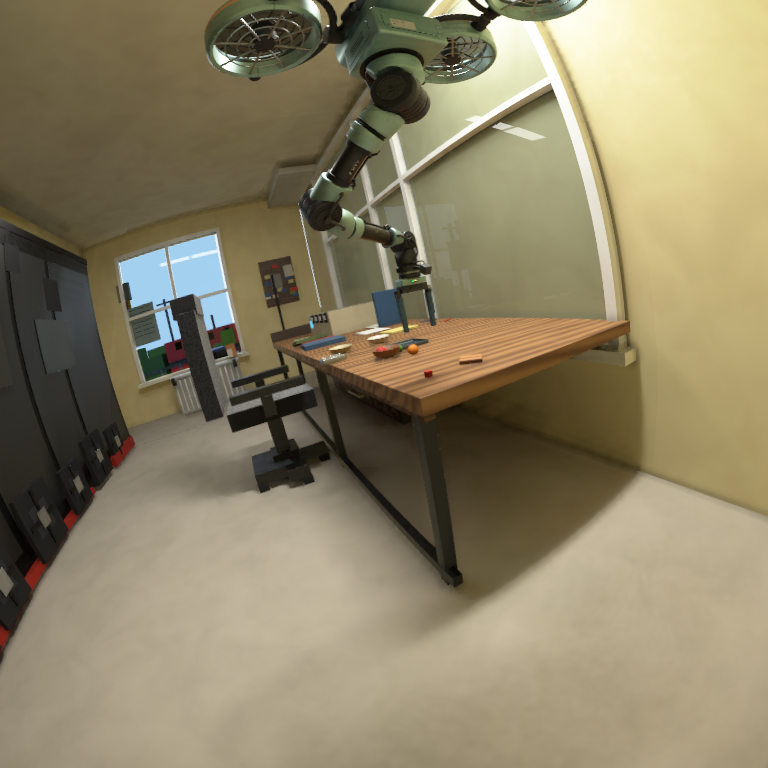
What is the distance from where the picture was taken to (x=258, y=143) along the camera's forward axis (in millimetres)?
3227

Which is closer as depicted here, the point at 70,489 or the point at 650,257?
the point at 650,257

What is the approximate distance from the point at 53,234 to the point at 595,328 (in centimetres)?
603.1

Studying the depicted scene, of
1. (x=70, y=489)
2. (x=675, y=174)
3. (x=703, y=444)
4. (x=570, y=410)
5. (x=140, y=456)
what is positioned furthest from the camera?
(x=140, y=456)

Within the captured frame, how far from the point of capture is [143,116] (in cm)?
187.5

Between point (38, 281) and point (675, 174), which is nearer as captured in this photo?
point (675, 174)

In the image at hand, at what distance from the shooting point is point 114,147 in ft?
6.828

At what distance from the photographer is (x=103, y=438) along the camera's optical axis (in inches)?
119.72

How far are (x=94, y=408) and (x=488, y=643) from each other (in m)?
4.250

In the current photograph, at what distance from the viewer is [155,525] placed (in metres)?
1.804

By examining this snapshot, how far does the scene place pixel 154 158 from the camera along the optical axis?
104.10 inches

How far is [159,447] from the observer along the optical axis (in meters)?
3.432

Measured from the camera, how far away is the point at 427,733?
0.570 meters

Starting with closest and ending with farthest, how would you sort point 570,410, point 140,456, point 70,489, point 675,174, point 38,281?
1. point 675,174
2. point 570,410
3. point 70,489
4. point 38,281
5. point 140,456

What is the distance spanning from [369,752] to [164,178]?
5147 millimetres

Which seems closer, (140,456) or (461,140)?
(461,140)

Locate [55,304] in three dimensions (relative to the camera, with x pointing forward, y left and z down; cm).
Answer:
(239.8, 340.9, -82.5)

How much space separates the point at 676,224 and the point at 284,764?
7.192 feet

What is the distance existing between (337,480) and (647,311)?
1914 millimetres

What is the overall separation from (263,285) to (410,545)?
5.116 meters

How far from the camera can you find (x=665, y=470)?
4.074ft

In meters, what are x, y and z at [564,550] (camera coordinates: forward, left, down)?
(1.108, -0.694, 0.640)

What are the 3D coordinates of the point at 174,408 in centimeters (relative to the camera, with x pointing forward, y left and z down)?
(510.3, 351.2, 41.1)
